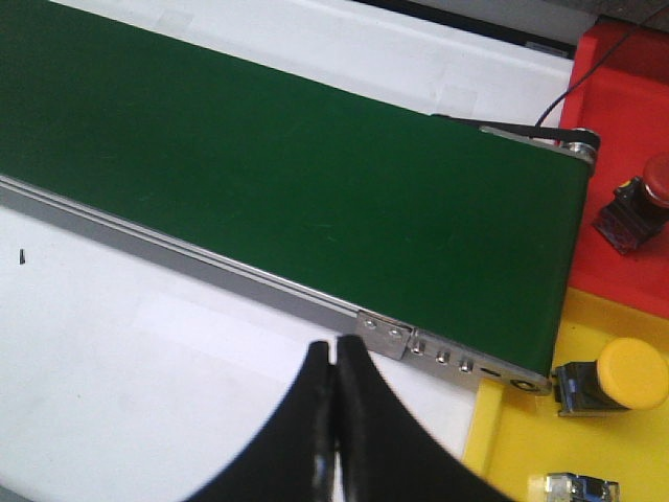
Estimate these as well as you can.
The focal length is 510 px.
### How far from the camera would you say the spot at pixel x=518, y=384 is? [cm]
Around 29.2 cm.

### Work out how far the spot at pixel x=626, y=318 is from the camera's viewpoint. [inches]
Around 13.5 in.

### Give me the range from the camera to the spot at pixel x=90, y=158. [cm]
Around 34.6 cm.

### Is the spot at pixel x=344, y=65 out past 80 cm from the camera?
No.

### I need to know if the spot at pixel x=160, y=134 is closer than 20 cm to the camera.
No.

